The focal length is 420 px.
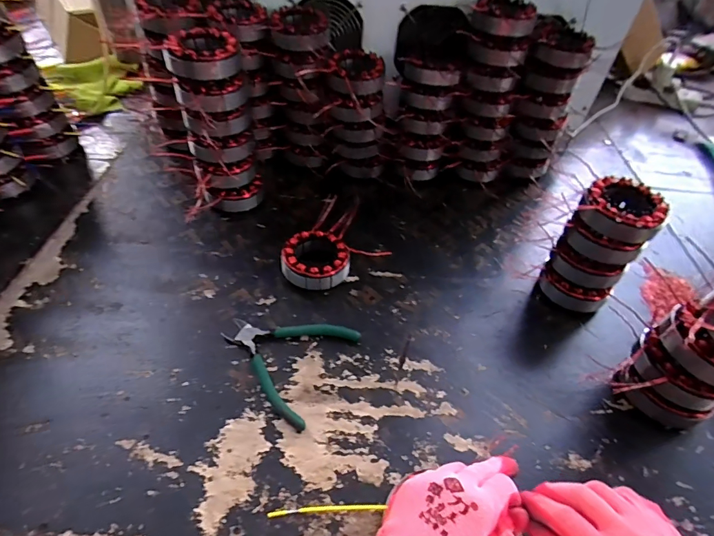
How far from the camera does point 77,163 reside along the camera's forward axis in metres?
0.692

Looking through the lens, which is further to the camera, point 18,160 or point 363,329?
point 18,160

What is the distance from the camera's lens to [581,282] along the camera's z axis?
519mm

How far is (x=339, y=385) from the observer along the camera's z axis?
1.495 feet

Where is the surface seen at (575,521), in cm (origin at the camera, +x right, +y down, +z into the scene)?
(15.5, 18.0, 29.7)

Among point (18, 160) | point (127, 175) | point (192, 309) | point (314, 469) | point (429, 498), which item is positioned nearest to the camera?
point (429, 498)

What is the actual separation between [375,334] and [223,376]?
179mm

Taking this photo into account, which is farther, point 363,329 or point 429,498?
point 363,329

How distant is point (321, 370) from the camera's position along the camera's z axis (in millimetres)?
466

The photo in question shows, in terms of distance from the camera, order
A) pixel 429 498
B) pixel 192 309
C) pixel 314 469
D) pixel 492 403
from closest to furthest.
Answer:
pixel 429 498 < pixel 314 469 < pixel 492 403 < pixel 192 309

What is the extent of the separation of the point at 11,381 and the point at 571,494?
0.527 m

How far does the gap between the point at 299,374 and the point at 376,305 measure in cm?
13.6

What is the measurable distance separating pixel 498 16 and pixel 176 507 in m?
0.685

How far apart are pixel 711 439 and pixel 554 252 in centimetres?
25.3

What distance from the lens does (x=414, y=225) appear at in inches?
25.71

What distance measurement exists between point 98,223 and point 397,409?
0.482 m

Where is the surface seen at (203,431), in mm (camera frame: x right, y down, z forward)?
(-150, 160, 408)

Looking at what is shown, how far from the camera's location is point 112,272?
53.2 cm

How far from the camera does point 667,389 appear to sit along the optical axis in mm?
409

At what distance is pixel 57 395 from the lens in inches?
16.44

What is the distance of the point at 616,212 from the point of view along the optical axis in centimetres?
45.3

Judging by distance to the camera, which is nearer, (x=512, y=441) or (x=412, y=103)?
(x=512, y=441)

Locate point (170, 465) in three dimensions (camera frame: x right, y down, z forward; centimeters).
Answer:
(-17.1, 18.1, 38.3)
